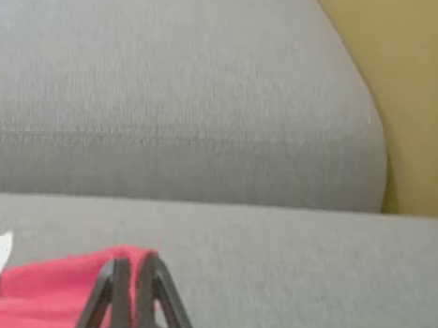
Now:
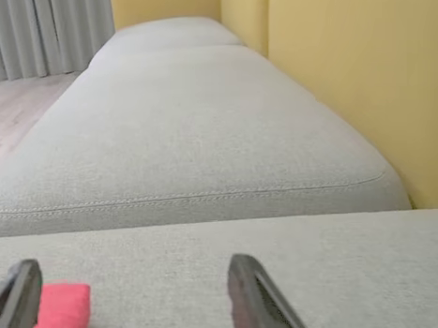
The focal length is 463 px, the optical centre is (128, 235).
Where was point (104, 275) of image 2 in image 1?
out of view
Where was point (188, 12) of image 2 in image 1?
out of view
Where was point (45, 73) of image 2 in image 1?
out of view
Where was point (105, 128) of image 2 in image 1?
out of view
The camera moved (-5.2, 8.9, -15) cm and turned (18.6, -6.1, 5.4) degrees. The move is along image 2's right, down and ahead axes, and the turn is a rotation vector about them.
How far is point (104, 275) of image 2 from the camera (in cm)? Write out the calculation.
Match in image 1: out of view, so can't triangulate
Estimated depth ≈ 32.3 cm
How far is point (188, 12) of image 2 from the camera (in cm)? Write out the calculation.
Match in image 1: out of view, so can't triangulate
Estimated depth ≈ 251.4 cm
